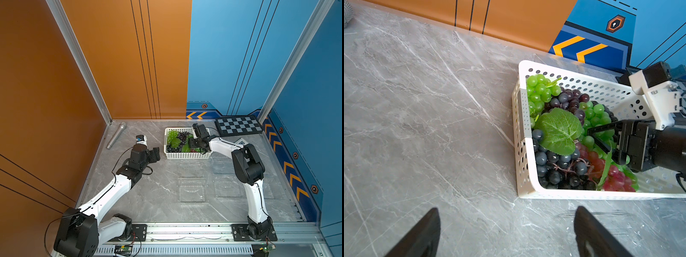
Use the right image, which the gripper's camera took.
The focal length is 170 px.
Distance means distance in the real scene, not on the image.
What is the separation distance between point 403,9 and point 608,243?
0.546 metres

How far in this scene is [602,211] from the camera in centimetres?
31.4

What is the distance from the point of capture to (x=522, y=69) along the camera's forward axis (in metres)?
0.286

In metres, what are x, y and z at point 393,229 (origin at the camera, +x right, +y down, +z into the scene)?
(-0.144, 0.111, 0.205)

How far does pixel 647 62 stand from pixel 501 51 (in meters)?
0.512

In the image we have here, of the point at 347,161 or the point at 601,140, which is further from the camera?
the point at 601,140

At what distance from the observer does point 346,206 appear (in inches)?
7.81

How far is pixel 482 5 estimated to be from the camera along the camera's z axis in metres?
0.400

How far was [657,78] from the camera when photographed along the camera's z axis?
0.843ft

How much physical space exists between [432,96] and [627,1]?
50.7cm

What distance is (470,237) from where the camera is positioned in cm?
22.9

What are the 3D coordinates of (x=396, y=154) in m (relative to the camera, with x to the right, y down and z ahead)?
(-0.167, 0.034, 0.239)

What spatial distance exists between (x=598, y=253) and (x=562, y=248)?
0.216 meters

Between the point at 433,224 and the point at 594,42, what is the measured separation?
0.584 metres

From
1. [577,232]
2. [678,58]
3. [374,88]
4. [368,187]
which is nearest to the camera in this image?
[577,232]

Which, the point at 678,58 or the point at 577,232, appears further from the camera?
the point at 678,58

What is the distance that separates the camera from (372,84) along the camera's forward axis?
27.1cm

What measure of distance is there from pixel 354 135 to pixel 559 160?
0.965ft

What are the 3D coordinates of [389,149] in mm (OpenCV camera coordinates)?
(-178, 27, 239)

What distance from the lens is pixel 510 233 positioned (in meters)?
0.248

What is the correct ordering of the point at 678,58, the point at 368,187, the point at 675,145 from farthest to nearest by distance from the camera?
the point at 678,58 → the point at 675,145 → the point at 368,187

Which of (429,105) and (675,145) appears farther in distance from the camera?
(429,105)

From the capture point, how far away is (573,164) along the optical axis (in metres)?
0.276
